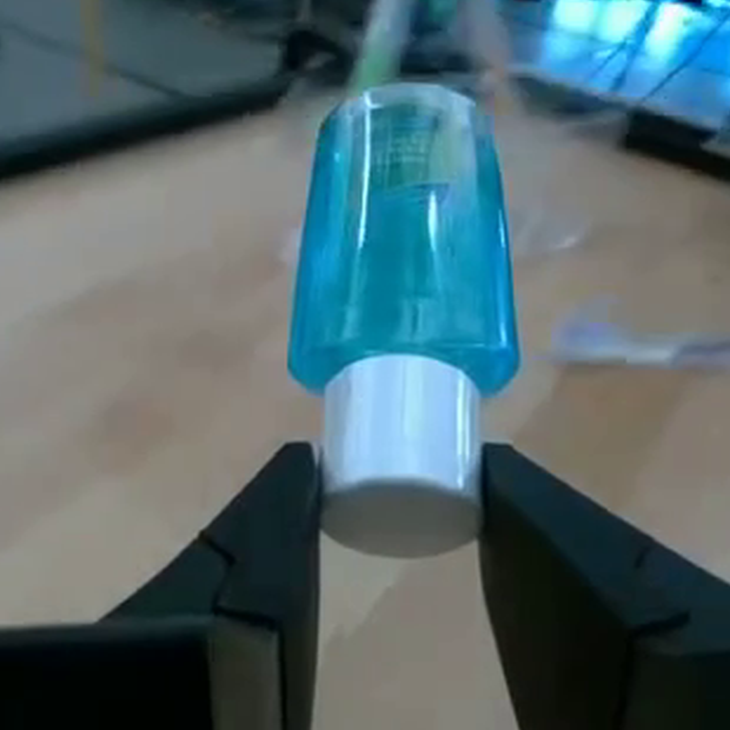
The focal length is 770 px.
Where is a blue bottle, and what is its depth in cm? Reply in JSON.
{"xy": [406, 330], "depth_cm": 10.4}
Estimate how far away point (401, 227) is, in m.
0.115
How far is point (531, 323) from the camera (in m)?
0.398
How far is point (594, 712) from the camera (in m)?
0.068
